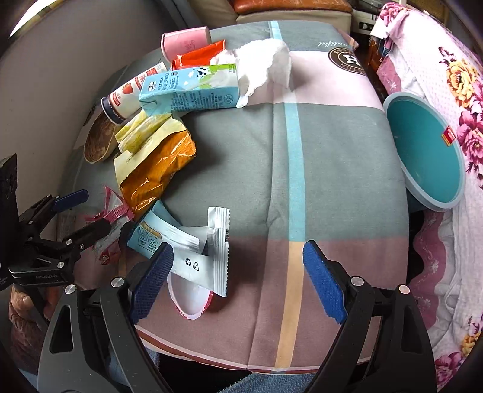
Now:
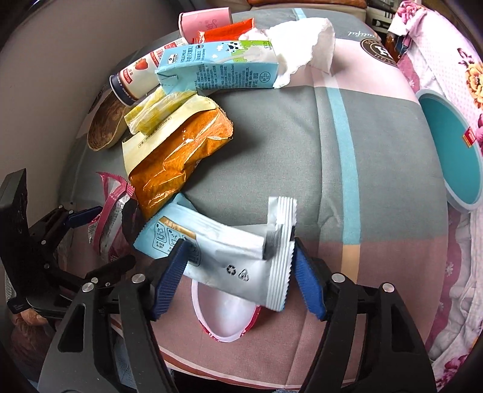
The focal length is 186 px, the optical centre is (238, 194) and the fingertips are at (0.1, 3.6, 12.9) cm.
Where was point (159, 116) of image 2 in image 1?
[142, 137]
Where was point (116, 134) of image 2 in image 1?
[109, 149]
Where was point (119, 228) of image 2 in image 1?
[116, 237]
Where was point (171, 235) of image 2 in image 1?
[148, 236]
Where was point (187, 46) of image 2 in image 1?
[164, 73]
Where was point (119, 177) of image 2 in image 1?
[114, 191]
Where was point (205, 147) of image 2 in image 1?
[176, 163]
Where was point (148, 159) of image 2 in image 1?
[134, 172]
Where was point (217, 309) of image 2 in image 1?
[185, 292]
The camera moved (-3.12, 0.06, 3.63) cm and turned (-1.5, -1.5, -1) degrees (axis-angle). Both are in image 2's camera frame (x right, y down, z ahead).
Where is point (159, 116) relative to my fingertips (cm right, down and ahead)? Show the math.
In image 1: (142, 137)
Lens distortion: large, but it has little effect on this depth
Corrected for the turn = (142, 137) rotated by (1.5, 1.5, 1) degrees = (148, 131)
Shift in y = 131 - 116 = 15 px
Pixels from centre = 131 - 194 = -63 px
Depth = (focal length * move down - pixels from centre * move ahead) / shift = (186 * 0.06 - (-63) * 3.63) / 15 = (11.16 - (-228.69)) / 15 = 239.85 / 15 = 16.0 cm
Right of the camera: about -7.8 cm
Down from the camera: about -7.7 cm
Offset = (right, down, depth) - fingertips = (-7.8, -7.7, 16.0) - (0.1, 3.6, 12.9) = (-7.9, -11.3, 3.1) cm
If I closed now, would that point be between the fingertips? no
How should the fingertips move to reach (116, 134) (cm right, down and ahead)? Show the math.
In image 1: (109, 149)
Lens distortion: too large to triangulate
Depth by eye: about 20.4 cm
Right of the camera: about -16.6 cm
Down from the camera: about -8.2 cm
Offset = (right, down, depth) - fingertips = (-16.6, -8.2, 20.4) - (0.1, 3.6, 12.9) = (-16.7, -11.8, 7.5) cm
If I closed now, would that point be between the fingertips? no
